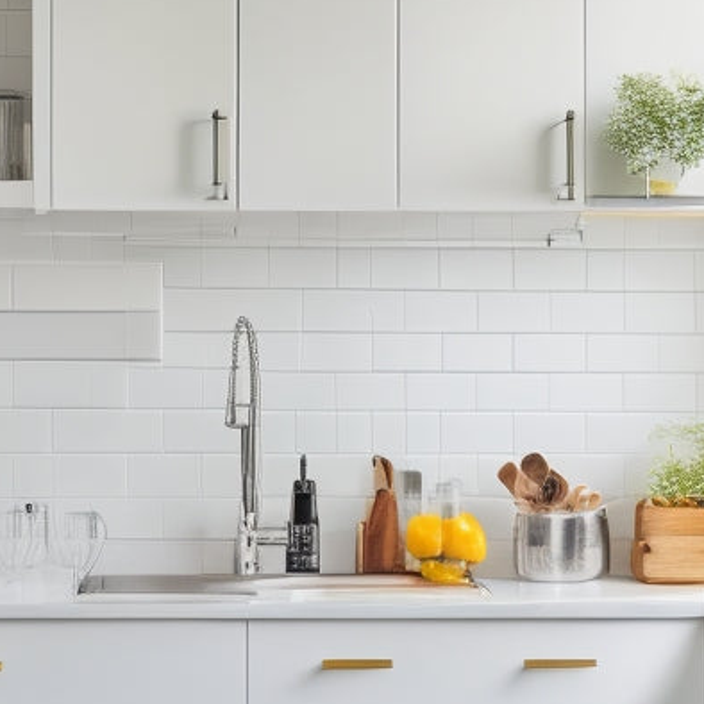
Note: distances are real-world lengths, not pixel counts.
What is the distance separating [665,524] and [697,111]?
815 millimetres

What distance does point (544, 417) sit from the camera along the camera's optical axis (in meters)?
3.48

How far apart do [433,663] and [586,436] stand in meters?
0.75

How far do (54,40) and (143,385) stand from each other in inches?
30.5

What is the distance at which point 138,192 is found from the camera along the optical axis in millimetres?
3028

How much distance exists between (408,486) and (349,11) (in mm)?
996

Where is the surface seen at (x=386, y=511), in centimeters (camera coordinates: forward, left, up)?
(333, -7, -33)

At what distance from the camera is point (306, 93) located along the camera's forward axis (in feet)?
10.0

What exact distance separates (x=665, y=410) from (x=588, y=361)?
19 cm

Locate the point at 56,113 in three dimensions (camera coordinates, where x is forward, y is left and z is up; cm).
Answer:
(301, 56, 45)

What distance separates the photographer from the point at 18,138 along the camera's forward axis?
123 inches

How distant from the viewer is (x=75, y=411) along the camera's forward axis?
3.39m

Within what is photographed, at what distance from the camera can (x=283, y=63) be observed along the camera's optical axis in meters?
3.05

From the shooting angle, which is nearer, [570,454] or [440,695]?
[440,695]

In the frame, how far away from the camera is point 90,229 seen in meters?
3.36

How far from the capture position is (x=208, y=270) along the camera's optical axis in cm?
342

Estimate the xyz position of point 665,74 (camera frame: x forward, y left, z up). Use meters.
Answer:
(3.13, -0.60, 0.53)

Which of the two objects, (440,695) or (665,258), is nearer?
(440,695)

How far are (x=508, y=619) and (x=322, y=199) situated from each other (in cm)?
85

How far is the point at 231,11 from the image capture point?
3.04 m
